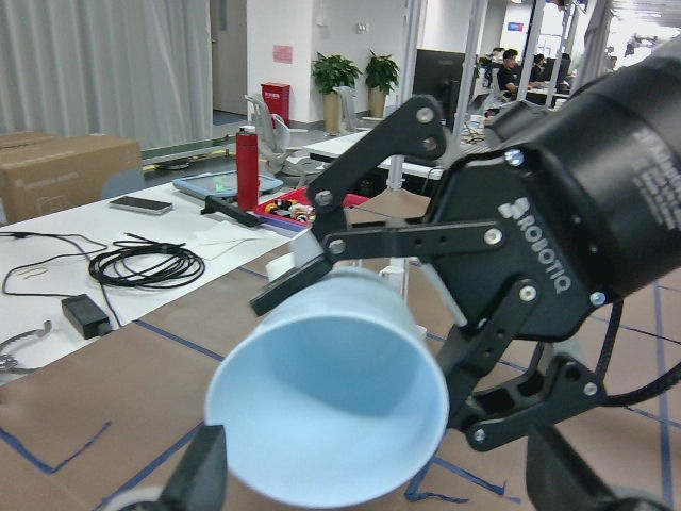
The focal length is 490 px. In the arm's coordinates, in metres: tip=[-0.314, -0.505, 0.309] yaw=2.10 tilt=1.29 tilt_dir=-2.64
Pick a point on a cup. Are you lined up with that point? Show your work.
Cup: at (330, 399)
Going straight down, the gripper lands at: (373, 493)
Error right in the picture ≈ -0.016 m
Error up in the picture ≈ 0.045 m
Picture right, in the arm's axes = (cos(yaw), sin(yaw)) = (cos(2.10), sin(2.10)) = (-0.505, 0.863)
Picture up, in the arm's axes = (-sin(yaw), cos(yaw)) = (-0.863, -0.505)
Move = error right * picture right + error up * picture up = -0.016 * (-0.505, 0.863) + 0.045 * (-0.863, -0.505) = (-0.031, -0.037) m
New position = tip + move = (-0.314, -0.505) + (-0.031, -0.037) = (-0.345, -0.542) m
Length of the move = sqrt((-0.031)^2 + (-0.037)^2) = 0.048 m
Lined up (within 0.02 m)? 0.048 >= 0.02, so no
